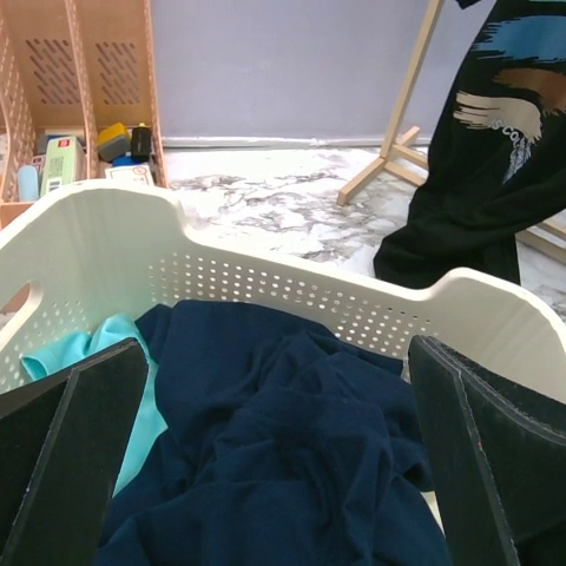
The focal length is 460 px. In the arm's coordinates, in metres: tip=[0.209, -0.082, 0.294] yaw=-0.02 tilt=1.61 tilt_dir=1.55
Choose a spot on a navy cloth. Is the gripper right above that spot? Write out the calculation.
Navy cloth: pixel (288, 460)
Spot straight below the gripper: (248, 489)
Offset right in the picture ~ 0.023 m
Offset up in the picture ~ 0.025 m
Picture right, in the arm's axes = (cos(yaw), sin(yaw)) = (cos(-0.02), sin(-0.02)) = (1.000, -0.020)
Picture up, in the arm's axes = (-sin(yaw), cos(yaw)) = (0.020, 1.000)
Move = offset right * picture right + offset up * picture up = 0.023 * (1.000, -0.020) + 0.025 * (0.020, 1.000) = (0.024, 0.025) m
Target = tip + move = (0.209, -0.082) + (0.024, 0.025) = (0.233, -0.057) m
Length of the move = sqrt(0.024**2 + 0.025**2) = 0.035 m
Lined up (within 0.02 m)? 0.035 >= 0.02, so no
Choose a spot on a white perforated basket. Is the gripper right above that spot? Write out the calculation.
White perforated basket: pixel (101, 248)
Spot straight below the gripper: (248, 489)
Offset right in the picture ~ -0.123 m
Offset up in the picture ~ 0.175 m
Picture right, in the arm's axes = (cos(yaw), sin(yaw)) = (cos(-0.02), sin(-0.02)) = (1.000, -0.020)
Picture up, in the arm's axes = (-sin(yaw), cos(yaw)) = (0.020, 1.000)
Move = offset right * picture right + offset up * picture up = -0.123 * (1.000, -0.020) + 0.175 * (0.020, 1.000) = (-0.119, 0.177) m
Target = tip + move = (0.209, -0.082) + (-0.119, 0.177) = (0.090, 0.095) m
Length of the move = sqrt((-0.119)**2 + 0.177**2) = 0.213 m
Lined up (within 0.02 m)? 0.213 >= 0.02, so no
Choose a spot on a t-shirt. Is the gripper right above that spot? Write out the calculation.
T-shirt: pixel (558, 105)
Spot straight below the gripper: (248, 489)
Offset right in the picture ~ 0.268 m
Offset up in the picture ~ 0.334 m
Picture right, in the arm's axes = (cos(yaw), sin(yaw)) = (cos(-0.02), sin(-0.02)) = (1.000, -0.020)
Picture up, in the arm's axes = (-sin(yaw), cos(yaw)) = (0.020, 1.000)
Move = offset right * picture right + offset up * picture up = 0.268 * (1.000, -0.020) + 0.334 * (0.020, 1.000) = (0.275, 0.329) m
Target = tip + move = (0.209, -0.082) + (0.275, 0.329) = (0.484, 0.247) m
Length of the move = sqrt(0.275**2 + 0.329**2) = 0.429 m
Lined up (within 0.02 m)? 0.429 >= 0.02, so no
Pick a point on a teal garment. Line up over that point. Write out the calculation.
Teal garment: pixel (76, 347)
Spot straight below the gripper: (248, 489)
Offset right in the picture ~ -0.140 m
Offset up in the picture ~ 0.125 m
Picture right, in the arm's axes = (cos(yaw), sin(yaw)) = (cos(-0.02), sin(-0.02)) = (1.000, -0.020)
Picture up, in the arm's axes = (-sin(yaw), cos(yaw)) = (0.020, 1.000)
Move = offset right * picture right + offset up * picture up = -0.140 * (1.000, -0.020) + 0.125 * (0.020, 1.000) = (-0.138, 0.128) m
Target = tip + move = (0.209, -0.082) + (-0.138, 0.128) = (0.071, 0.046) m
Length of the move = sqrt((-0.138)**2 + 0.128**2) = 0.188 m
Lined up already (within 0.02 m)? 0.188 >= 0.02, so no
